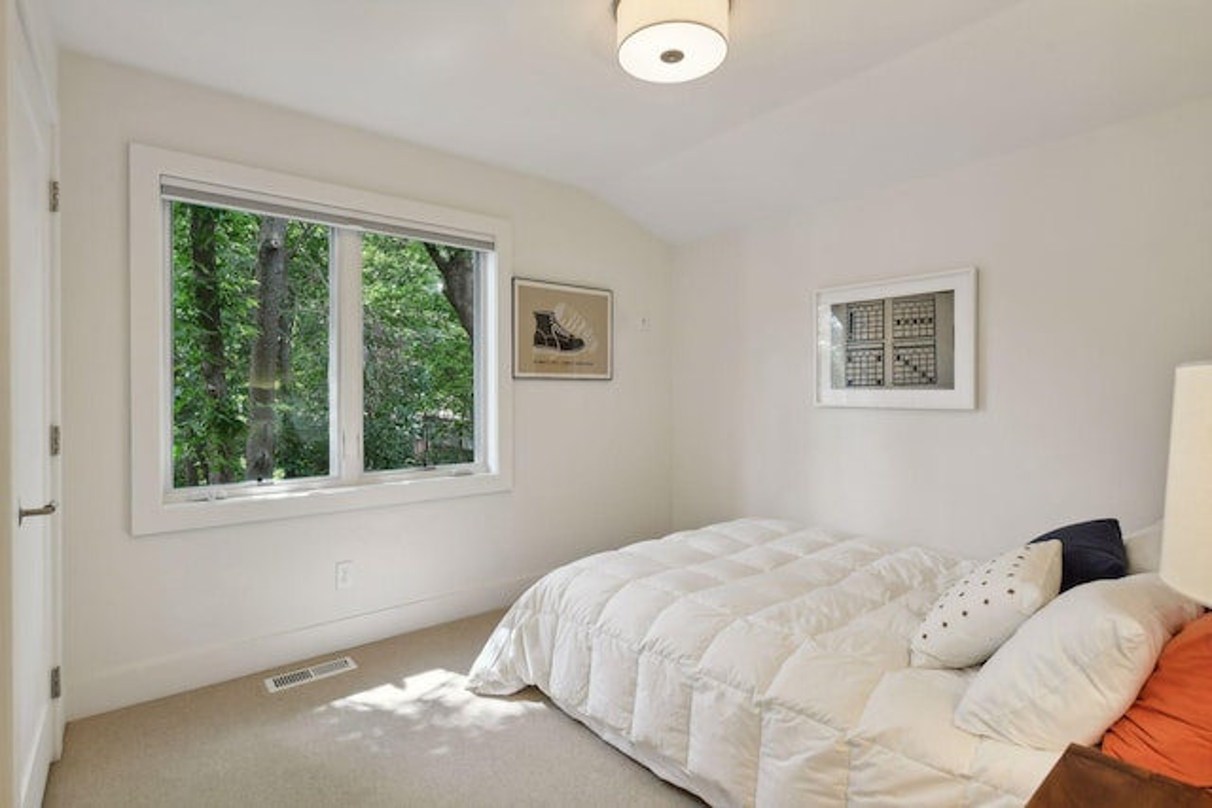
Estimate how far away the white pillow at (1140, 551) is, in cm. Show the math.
Opposite edges: (1156, 521), (1156, 572)
Physical size ≈ 15.4 cm
Size in the image = 572 − 521 = 51 px
Focal length ≈ 640 px
Depth = focal length × physical size ÷ size in the image = 640 × 15.4 ÷ 51 = 193.3 cm
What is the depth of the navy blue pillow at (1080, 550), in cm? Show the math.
Opposite edges: (1029, 544), (1119, 521)
Physical size ≈ 26.7 cm
Size in the image = √((1119 − 1029)² + (544 − 521)²) = 93 px
Depth = focal length × physical size ÷ size in the image = 640 × 26.7 ÷ 93 = 183.7 cm
